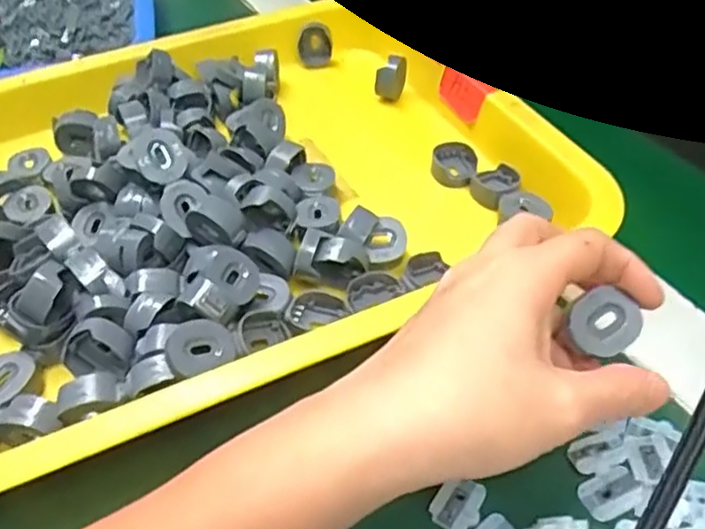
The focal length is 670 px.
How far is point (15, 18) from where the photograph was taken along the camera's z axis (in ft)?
1.805

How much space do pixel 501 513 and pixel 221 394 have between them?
115 millimetres

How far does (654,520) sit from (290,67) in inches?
15.93

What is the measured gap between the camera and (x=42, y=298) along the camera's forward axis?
29.5cm

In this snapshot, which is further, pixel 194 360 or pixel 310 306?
pixel 310 306

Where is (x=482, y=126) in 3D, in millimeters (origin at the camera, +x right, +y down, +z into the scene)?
(78, -83, 402)

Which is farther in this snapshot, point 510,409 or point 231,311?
point 231,311

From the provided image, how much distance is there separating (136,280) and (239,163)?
0.093 m

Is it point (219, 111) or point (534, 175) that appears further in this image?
point (219, 111)

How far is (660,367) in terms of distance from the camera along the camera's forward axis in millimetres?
296

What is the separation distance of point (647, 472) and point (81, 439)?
0.214 meters

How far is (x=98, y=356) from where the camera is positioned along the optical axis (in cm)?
29.4

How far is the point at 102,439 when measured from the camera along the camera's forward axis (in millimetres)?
255

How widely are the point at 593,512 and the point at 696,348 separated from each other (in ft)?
0.324

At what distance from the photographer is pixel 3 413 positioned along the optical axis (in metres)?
0.272

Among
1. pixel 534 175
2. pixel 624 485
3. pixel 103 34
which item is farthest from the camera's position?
pixel 103 34

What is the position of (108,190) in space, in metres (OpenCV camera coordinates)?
(-0.129, -0.039, 0.356)

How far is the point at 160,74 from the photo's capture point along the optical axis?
429mm

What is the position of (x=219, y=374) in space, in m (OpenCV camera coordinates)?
(-0.053, 0.044, 0.266)

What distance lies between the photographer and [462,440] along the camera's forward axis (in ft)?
0.650

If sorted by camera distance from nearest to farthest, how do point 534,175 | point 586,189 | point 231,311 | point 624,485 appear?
point 624,485 < point 231,311 < point 586,189 < point 534,175

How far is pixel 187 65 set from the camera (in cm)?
44.3
